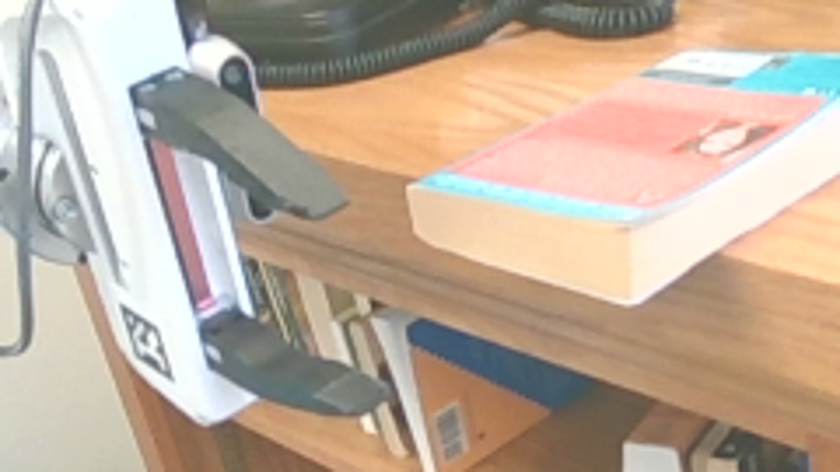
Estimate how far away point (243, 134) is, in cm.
49.1
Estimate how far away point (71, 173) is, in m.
0.570
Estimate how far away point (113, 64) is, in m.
0.500
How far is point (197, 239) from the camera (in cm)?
56.7
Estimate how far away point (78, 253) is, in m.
0.609
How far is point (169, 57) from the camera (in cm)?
51.5
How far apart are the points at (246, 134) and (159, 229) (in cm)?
7.4
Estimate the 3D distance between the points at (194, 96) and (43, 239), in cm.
13.0
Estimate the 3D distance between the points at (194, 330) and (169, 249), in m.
0.040
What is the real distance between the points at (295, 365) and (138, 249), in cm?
8.5
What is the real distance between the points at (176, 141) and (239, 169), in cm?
3.9
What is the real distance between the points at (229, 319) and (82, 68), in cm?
11.5
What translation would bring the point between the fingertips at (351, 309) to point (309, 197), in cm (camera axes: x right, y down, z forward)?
-1.0, -3.5, -3.1
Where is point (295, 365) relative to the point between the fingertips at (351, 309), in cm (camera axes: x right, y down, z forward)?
-2.8, 1.8, 4.5
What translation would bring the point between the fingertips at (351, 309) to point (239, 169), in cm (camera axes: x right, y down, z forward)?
-3.6, -4.7, -2.0
